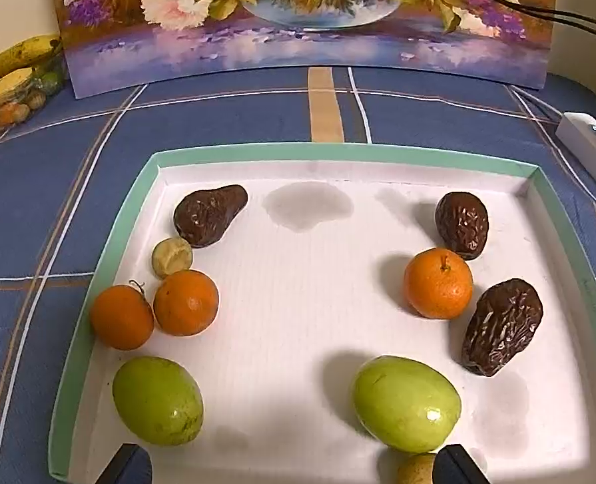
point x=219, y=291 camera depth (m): 0.236
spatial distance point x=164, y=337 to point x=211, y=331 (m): 0.028
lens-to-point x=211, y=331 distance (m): 0.218
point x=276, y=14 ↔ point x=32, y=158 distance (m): 0.303
